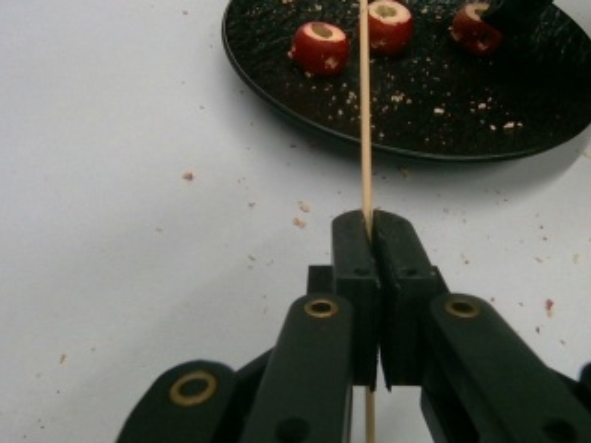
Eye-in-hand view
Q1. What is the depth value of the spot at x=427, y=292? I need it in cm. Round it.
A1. 7 cm

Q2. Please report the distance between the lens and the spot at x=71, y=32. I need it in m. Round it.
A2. 0.25 m

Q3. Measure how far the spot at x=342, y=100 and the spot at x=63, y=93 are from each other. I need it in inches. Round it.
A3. 6 in

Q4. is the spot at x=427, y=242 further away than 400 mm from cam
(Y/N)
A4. N

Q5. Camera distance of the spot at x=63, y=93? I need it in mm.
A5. 214 mm

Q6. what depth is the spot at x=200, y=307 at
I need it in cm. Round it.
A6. 15 cm

